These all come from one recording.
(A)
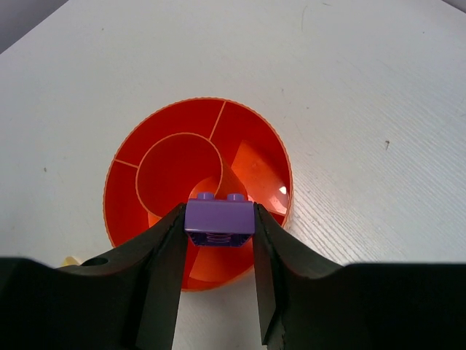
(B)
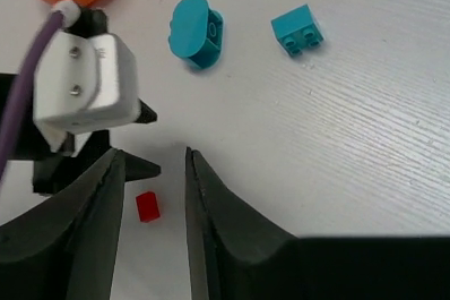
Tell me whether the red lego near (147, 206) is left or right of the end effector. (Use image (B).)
Left.

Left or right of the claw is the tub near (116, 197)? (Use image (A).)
Left.

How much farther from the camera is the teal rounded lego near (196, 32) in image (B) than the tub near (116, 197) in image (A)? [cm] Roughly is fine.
16 centimeters.

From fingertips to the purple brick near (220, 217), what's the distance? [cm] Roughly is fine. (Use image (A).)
About 2 centimeters.

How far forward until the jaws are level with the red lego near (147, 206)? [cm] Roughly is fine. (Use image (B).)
About 11 centimeters.

